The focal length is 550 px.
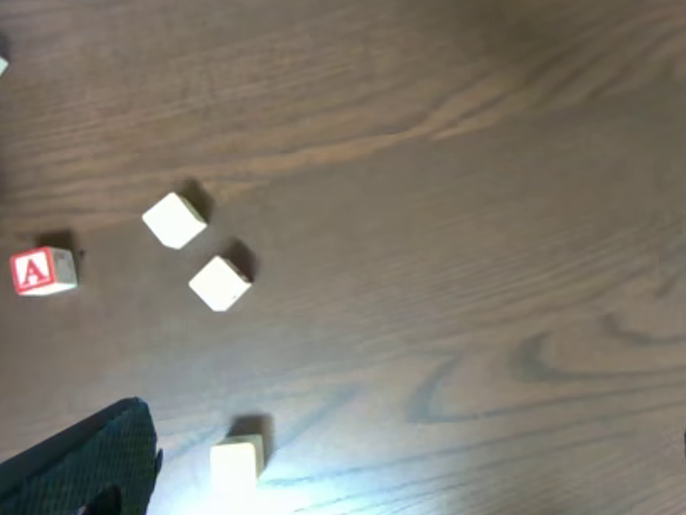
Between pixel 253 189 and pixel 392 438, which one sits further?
pixel 253 189

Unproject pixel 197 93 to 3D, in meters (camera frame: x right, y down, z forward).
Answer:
(-0.122, -0.140, 0.478)

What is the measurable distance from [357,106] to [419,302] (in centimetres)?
17.4

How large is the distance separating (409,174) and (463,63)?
0.110m

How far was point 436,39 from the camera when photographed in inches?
18.26

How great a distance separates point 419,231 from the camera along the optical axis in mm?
450

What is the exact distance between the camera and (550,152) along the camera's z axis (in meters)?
0.445

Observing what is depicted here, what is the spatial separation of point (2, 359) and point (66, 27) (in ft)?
0.924

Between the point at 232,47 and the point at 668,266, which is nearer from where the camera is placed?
the point at 668,266

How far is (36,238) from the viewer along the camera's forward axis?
1.571 ft

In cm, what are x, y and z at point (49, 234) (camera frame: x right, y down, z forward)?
(-23.7, -1.9, 47.8)

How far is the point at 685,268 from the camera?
16.77 inches

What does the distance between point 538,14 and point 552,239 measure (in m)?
0.202

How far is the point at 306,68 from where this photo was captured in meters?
0.472

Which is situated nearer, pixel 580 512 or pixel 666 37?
pixel 580 512

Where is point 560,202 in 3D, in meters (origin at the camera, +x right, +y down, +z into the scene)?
(0.184, -0.046, 0.441)

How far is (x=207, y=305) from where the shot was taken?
0.461 m

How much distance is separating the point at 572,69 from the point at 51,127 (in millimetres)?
448

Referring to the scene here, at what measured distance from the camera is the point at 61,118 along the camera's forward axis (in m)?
0.487

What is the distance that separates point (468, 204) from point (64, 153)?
0.340 meters

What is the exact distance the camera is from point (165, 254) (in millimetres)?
468
